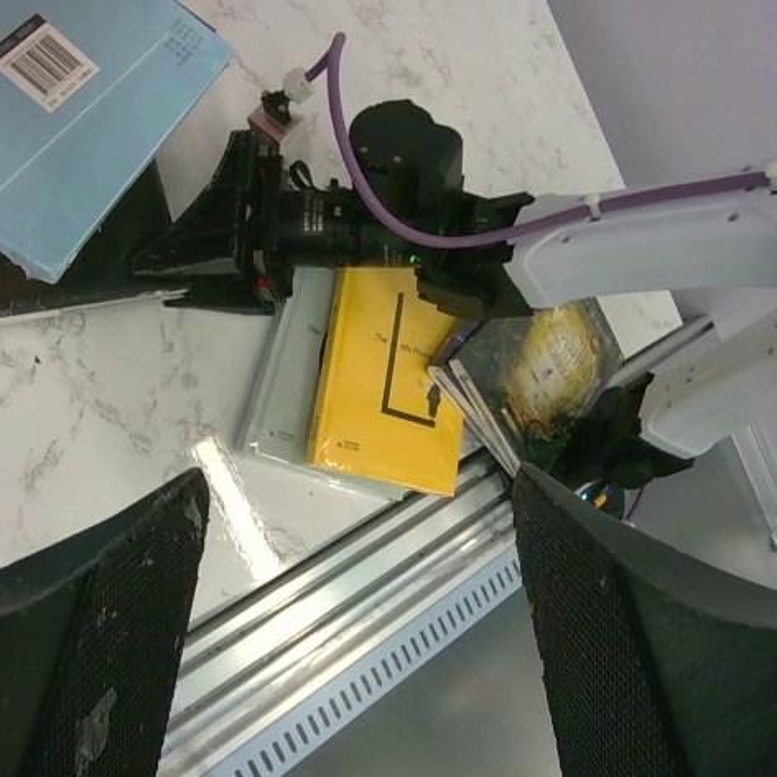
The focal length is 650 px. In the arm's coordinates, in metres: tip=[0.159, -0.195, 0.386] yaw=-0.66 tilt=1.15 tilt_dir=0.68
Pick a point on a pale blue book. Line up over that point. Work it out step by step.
Pale blue book: at (17, 114)
Where the gripper would land: (133, 518)
Error right in the picture: about -0.089 m
Error up in the picture: about 0.160 m
Picture right, in the arm's axes = (cos(yaw), sin(yaw)) = (cos(-0.66), sin(-0.66)) = (0.790, -0.613)
Picture up, in the arm's axes = (-sin(yaw), cos(yaw)) = (0.613, 0.790)
Move = error right * picture right + error up * picture up = -0.089 * (0.790, -0.613) + 0.160 * (0.613, 0.790) = (0.028, 0.181) m
Target = tip + move = (0.159, -0.195) + (0.028, 0.181) = (0.187, -0.014) m
Distance to move = sqrt(0.028^2 + 0.181^2) = 0.183 m
Lined up before moving (within 0.02 m)? 0.183 >= 0.02, so no
